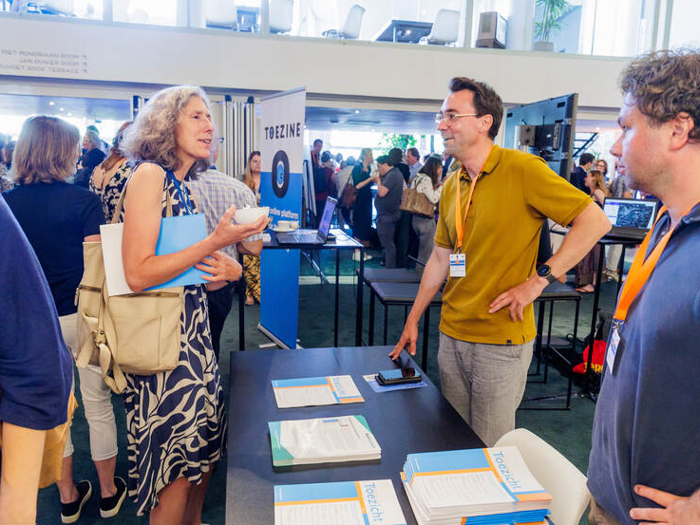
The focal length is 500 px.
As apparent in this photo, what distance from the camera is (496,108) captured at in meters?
1.76

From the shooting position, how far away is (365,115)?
8.82m

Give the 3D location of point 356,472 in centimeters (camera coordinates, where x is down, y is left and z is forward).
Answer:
(47, -2, 113)

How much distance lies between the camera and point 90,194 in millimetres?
2004

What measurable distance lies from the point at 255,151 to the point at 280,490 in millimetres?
4862

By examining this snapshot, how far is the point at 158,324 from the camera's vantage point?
134cm

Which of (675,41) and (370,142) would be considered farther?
(370,142)

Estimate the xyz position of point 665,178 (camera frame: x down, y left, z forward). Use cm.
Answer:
(-15, -56, 89)

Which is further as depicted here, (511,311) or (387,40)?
(387,40)

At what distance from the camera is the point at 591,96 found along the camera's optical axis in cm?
655

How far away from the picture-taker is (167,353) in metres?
1.33

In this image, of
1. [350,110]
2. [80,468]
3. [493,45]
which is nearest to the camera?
[80,468]

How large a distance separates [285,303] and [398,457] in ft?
9.22

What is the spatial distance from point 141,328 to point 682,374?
120 centimetres

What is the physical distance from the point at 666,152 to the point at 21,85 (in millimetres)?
6602

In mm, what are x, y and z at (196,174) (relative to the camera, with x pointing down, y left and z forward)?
(-278, 483, 1592)

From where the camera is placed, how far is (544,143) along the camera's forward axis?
122 inches

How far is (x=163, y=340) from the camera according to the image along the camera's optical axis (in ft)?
4.36

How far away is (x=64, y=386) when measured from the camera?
741 millimetres

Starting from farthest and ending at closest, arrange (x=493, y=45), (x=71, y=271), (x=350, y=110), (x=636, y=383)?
(x=350, y=110) → (x=493, y=45) → (x=71, y=271) → (x=636, y=383)

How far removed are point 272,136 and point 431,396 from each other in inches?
118

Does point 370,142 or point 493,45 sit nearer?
point 493,45

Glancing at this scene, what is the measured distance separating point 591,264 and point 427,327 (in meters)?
4.12
